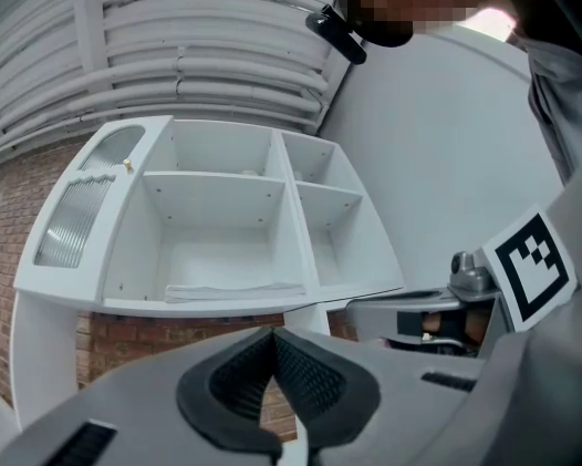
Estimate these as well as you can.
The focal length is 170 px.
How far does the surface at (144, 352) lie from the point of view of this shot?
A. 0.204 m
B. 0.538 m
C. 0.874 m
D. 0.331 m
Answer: D
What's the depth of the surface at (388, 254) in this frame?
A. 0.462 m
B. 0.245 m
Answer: A
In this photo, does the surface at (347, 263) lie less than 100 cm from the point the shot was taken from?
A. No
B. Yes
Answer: B
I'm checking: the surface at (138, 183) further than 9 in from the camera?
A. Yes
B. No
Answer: A
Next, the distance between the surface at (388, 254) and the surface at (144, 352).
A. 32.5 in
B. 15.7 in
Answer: A
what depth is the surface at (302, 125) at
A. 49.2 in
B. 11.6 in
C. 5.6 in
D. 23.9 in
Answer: A
